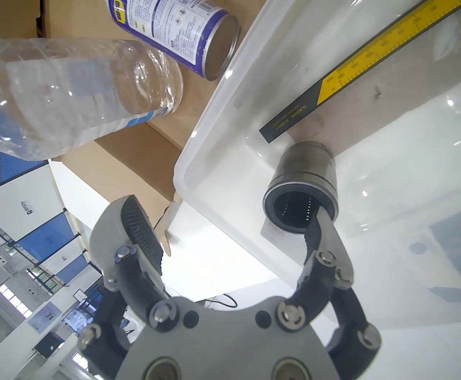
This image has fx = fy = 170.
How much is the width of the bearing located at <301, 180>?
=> About 1.9 inches
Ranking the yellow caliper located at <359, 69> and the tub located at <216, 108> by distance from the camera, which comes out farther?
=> The yellow caliper
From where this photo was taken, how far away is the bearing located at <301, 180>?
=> About 4.5 inches
